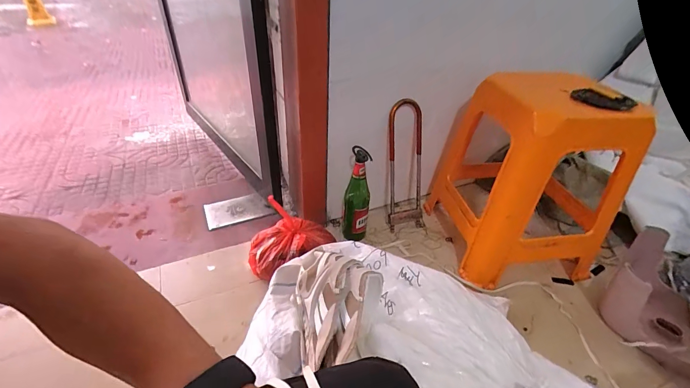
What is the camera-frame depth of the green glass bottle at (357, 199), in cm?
92.8
